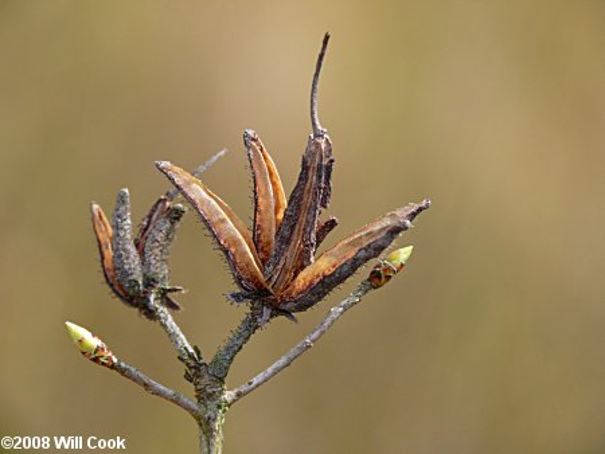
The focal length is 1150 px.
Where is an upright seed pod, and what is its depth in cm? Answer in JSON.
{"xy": [125, 247], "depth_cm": 13.4}
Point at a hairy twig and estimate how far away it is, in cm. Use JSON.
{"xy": [301, 344], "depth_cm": 12.4}
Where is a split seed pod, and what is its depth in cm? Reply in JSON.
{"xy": [288, 226], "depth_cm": 12.5}
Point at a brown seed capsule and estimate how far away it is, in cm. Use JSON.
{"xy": [301, 216], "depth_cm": 12.4}
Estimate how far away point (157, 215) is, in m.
0.14
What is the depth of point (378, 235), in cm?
12.0
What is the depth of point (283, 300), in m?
0.12
